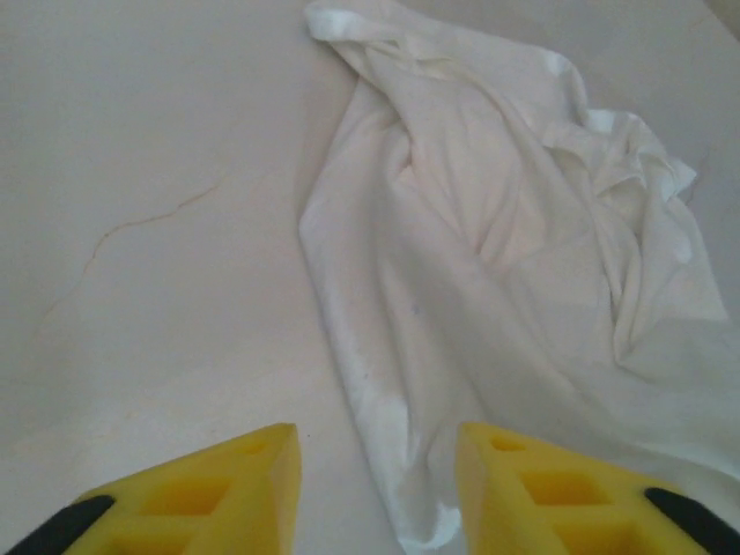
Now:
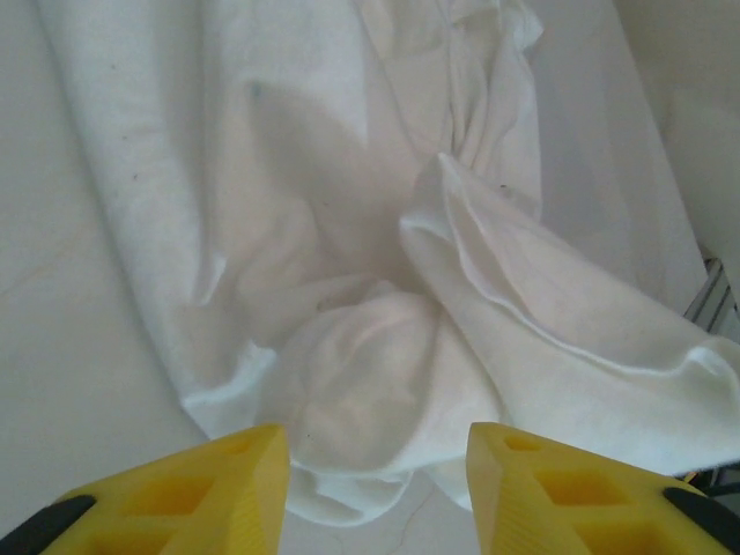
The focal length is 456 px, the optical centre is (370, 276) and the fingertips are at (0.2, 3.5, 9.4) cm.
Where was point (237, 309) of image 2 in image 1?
[429, 475]
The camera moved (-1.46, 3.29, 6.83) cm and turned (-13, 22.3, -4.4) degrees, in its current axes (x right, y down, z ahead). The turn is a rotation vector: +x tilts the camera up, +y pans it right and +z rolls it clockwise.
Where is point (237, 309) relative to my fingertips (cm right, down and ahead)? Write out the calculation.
Match in image 1: (429, 475)
Lens distortion: small
Corrected for the turn = (429, 475) rotated by (13, -22.3, 4.4) degrees = (239, 361)
Parallax in y = 361 - 309 = 52 px
Pixels from centre = 361 - 276 = 85 px
Depth = (focal length · move down - pixels from centre · move ahead) / parallax = (456 · 3.29 - 85 · 6.83) / 52 = (1500.24 - 580.55) / 52 = 919.69 / 52 = 17.7 cm
Right of the camera = (x - centre x) · depth / focal length = (237 - 370) · 17.7 / 456 = -5.2 cm
Down from the camera = (y - centre y) · depth / focal length = (309 - 276) · 17.7 / 456 = 1.3 cm
From the fingertips = (right, down, depth) - fingertips = (-5.2, 1.3, 17.7) - (0.2, 3.5, 9.4) = (-5.4, -2.2, 8.3) cm
If I closed now, would that point be between the fingertips? no
